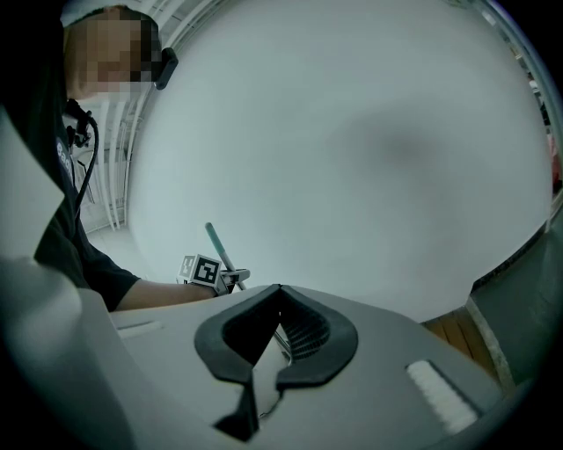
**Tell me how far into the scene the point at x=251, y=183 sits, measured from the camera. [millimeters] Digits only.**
541

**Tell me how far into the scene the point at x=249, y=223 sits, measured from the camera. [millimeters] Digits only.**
609

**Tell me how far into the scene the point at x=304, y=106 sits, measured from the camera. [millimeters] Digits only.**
370

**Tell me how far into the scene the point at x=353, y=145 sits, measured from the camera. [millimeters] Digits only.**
357

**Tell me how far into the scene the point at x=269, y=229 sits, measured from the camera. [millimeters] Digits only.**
572

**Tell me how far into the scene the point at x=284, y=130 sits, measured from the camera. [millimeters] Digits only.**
423

